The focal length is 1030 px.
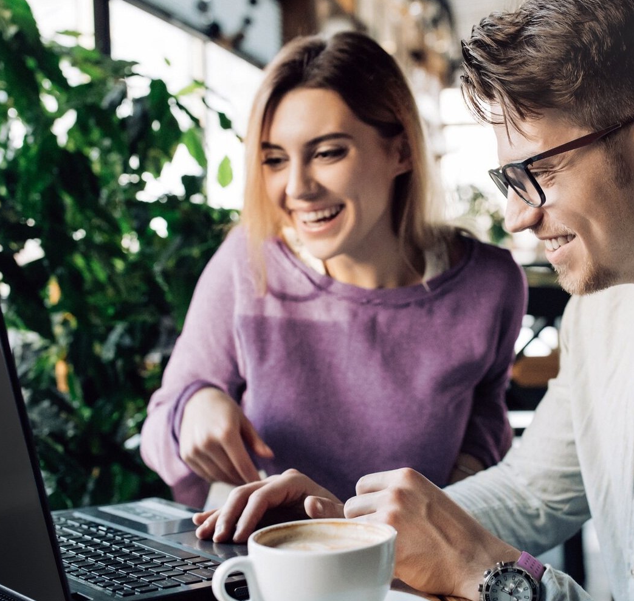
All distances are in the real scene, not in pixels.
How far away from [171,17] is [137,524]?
13.1ft

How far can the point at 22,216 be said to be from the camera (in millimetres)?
1830

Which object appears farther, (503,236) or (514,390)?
(503,236)

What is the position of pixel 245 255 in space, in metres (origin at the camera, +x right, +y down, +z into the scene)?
(-0.12, -0.08, 1.81)

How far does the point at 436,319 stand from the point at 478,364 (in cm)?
10

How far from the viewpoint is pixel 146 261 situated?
2091 millimetres

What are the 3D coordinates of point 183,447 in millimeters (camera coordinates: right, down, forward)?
(-189, 209, 1479)

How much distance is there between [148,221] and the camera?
206cm

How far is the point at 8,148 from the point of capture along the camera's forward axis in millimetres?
1871

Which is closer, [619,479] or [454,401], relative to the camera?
[619,479]

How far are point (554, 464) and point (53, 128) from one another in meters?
1.15

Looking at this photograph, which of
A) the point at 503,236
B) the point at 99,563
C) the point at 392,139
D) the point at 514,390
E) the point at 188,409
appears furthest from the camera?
the point at 503,236

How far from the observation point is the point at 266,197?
1810mm

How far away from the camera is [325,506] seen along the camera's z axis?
1047 millimetres

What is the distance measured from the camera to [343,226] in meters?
1.72

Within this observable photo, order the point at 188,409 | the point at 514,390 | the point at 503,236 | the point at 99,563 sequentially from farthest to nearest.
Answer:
the point at 503,236, the point at 514,390, the point at 188,409, the point at 99,563

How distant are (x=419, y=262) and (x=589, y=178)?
0.72 metres

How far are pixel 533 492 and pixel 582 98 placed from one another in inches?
20.6

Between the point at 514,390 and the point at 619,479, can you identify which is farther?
the point at 514,390

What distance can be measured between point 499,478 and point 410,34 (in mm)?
10222

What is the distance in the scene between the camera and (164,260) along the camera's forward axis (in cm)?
204

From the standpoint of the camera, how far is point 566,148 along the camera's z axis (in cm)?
110

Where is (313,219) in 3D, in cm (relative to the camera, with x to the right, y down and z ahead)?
(0, -14, 174)
